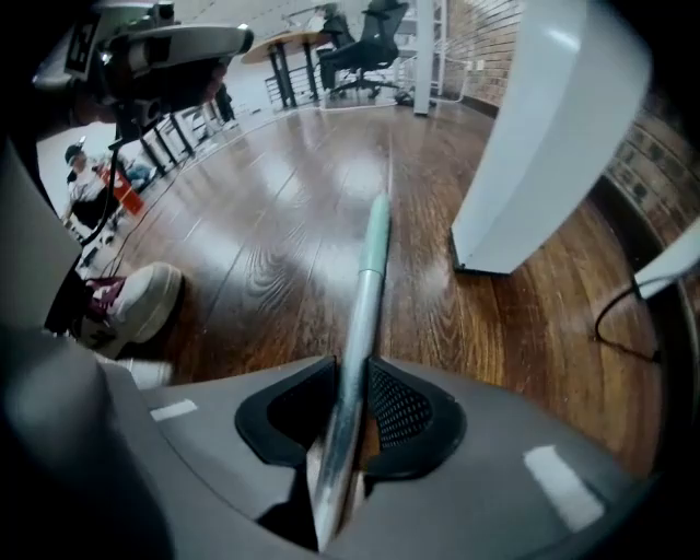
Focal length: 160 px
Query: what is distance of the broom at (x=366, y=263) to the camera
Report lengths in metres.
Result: around 0.134 metres
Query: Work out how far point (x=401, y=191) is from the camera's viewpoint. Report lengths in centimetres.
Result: around 19.4 centimetres
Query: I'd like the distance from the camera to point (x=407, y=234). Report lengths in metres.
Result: around 0.157 metres
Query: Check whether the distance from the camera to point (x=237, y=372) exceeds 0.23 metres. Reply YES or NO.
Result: NO
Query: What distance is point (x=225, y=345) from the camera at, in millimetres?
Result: around 117 millimetres
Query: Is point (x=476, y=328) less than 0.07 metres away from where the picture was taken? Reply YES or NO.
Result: NO
